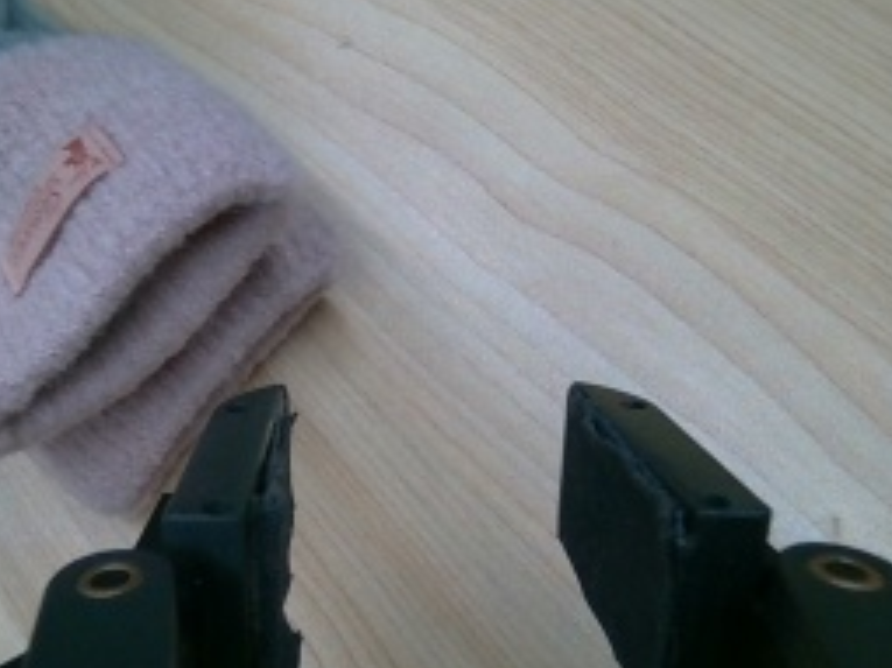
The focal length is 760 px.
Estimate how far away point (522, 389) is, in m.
0.17
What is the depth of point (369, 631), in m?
0.15
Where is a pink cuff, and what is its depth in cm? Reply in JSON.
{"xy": [96, 271], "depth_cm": 13.3}
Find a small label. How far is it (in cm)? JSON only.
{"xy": [57, 204], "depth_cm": 13.6}
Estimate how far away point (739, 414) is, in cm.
16.3
